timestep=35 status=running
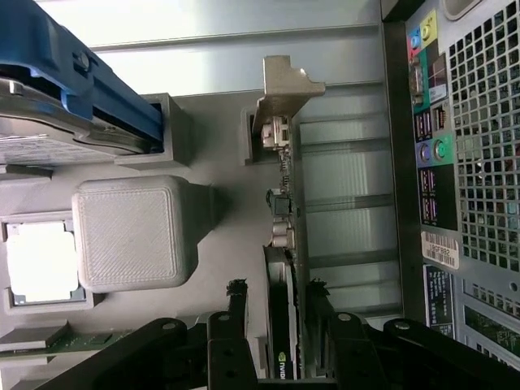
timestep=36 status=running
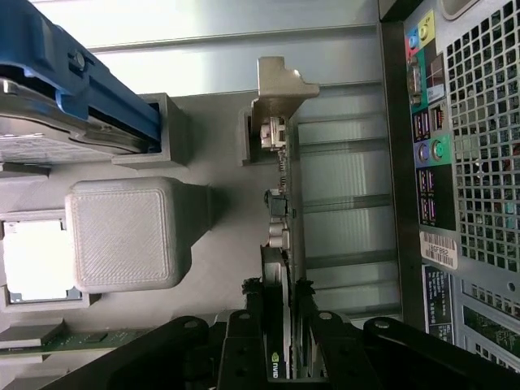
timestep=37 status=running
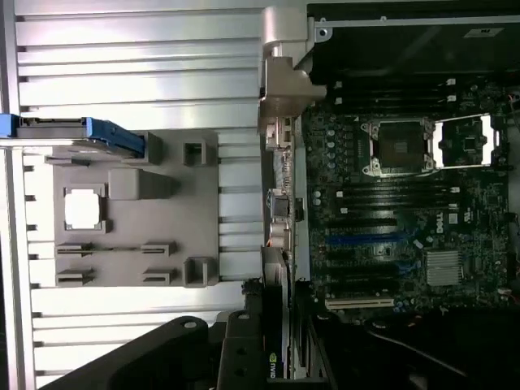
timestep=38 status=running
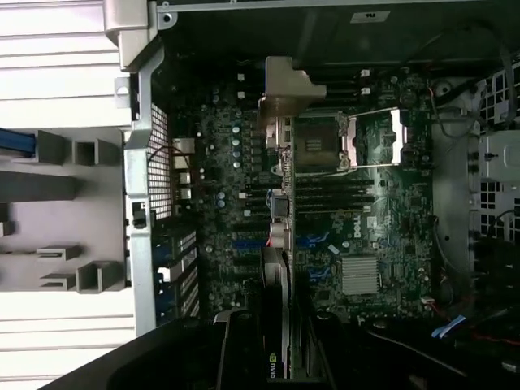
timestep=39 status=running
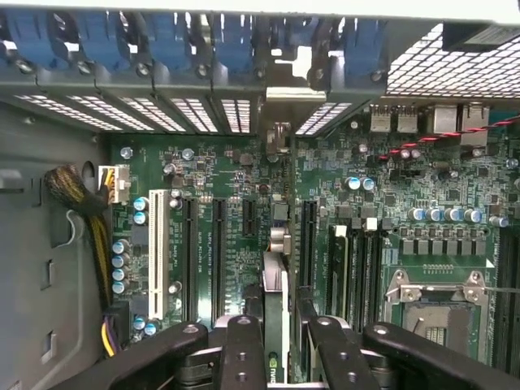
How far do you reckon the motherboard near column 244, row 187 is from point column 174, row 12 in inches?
6.0 inches
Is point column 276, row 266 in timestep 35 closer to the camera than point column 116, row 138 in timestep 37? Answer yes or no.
yes
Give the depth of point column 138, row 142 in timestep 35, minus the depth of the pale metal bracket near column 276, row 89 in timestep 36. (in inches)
2.4 inches
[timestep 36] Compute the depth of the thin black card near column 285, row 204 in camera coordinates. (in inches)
5.8 inches
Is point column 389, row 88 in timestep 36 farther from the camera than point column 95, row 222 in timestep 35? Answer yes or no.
yes
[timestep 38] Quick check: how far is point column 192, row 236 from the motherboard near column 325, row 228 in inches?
6.2 inches
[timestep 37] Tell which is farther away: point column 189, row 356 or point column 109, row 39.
point column 109, row 39
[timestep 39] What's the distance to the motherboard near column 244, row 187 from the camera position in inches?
8.7 inches
